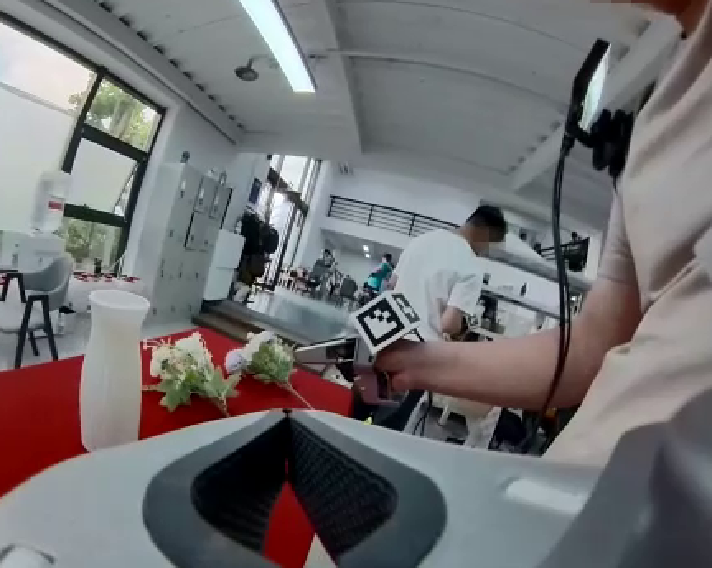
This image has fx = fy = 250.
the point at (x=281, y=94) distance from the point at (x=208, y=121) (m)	1.1
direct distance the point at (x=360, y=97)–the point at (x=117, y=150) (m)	2.7
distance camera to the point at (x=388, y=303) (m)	0.4
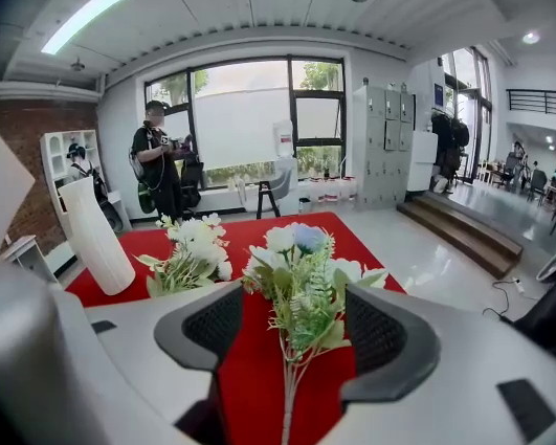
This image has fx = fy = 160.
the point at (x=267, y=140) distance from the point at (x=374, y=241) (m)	2.3
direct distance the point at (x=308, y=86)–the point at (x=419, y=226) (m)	2.8
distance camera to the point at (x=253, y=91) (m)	2.1
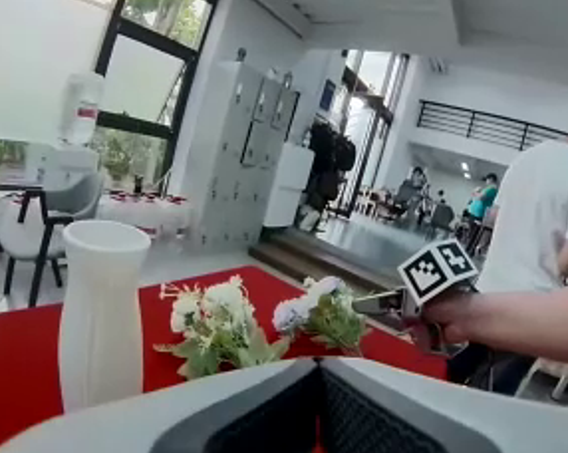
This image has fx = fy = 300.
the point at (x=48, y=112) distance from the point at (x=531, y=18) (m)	4.2
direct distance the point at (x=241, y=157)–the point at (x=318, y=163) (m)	1.3
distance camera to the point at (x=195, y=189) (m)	2.8
